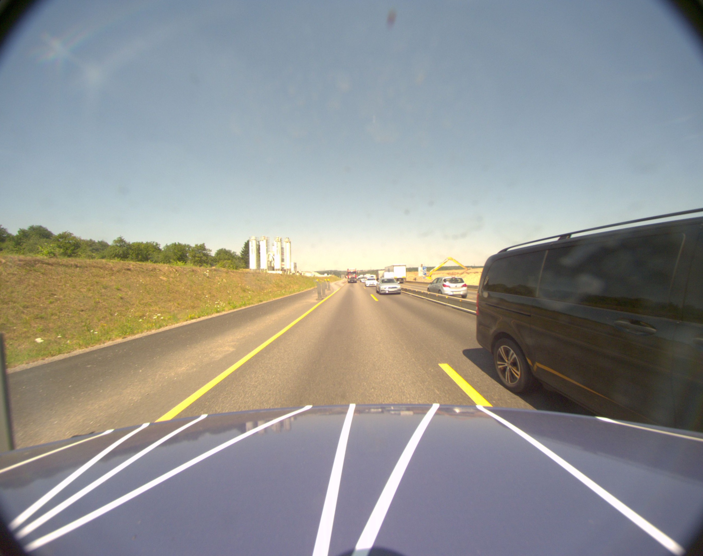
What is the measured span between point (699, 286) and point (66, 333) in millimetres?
14393

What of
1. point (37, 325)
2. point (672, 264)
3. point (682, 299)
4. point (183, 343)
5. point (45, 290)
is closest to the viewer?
point (672, 264)

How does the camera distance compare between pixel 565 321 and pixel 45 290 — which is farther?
pixel 45 290

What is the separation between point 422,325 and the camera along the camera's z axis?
819 centimetres

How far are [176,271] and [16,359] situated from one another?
44.3ft

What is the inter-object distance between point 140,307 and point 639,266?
1679 cm

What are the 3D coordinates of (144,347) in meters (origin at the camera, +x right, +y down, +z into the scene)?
(-5.65, 1.81, 6.70)

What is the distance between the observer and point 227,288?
22.1 meters

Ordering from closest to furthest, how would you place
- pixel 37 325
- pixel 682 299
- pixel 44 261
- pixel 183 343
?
pixel 682 299 < pixel 183 343 < pixel 37 325 < pixel 44 261

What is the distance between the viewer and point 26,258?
11534 millimetres

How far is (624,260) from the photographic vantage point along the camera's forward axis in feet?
7.41

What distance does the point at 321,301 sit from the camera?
17.5 m

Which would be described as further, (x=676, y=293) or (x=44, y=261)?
(x=44, y=261)

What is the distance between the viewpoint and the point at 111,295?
39.2 ft

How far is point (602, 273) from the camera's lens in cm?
213

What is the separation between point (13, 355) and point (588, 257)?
40.9 ft

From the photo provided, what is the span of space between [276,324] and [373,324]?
3709 mm

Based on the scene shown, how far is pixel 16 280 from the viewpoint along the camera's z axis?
9.46 metres

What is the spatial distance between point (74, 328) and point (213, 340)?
6222mm

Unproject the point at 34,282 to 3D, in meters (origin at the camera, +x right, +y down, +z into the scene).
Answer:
(-12.71, 0.06, 9.85)

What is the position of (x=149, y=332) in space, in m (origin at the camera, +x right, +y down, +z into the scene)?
(-7.62, 1.93, 9.24)

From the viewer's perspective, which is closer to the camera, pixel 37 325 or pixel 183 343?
pixel 183 343

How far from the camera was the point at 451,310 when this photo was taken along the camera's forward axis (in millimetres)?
11298
